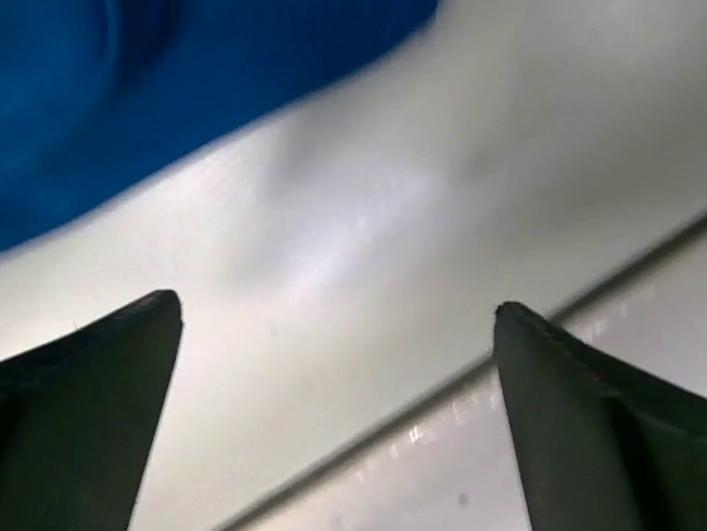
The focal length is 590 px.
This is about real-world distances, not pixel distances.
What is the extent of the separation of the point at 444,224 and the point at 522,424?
0.282 feet

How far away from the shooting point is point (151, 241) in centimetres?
20.4

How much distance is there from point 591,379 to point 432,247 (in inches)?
4.45

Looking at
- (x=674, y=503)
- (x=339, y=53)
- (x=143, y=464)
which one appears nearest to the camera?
(x=674, y=503)

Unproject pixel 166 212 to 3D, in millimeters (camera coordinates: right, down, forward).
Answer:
(-62, -18, 198)

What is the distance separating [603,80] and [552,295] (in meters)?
0.076

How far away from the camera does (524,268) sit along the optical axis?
0.203 metres

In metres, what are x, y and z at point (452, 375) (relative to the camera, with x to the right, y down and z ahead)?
(0.039, 0.042, 0.228)

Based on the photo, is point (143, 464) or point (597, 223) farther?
point (597, 223)

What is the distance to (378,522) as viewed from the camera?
0.884 feet

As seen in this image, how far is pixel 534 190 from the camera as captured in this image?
188 mm

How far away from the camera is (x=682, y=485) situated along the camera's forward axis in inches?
2.49

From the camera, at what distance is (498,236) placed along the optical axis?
0.647 ft

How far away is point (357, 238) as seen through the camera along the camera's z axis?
20.0 centimetres

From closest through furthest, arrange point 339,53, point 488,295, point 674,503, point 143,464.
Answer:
point 674,503, point 143,464, point 339,53, point 488,295

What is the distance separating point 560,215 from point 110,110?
0.146 meters

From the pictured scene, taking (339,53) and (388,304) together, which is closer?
(339,53)

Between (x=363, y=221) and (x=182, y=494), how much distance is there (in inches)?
6.32

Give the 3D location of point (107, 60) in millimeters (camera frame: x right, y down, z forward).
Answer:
(-70, -59, 167)

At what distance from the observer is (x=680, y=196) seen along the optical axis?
18.7 centimetres

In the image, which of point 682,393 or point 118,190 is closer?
point 682,393

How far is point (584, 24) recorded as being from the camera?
16.2cm
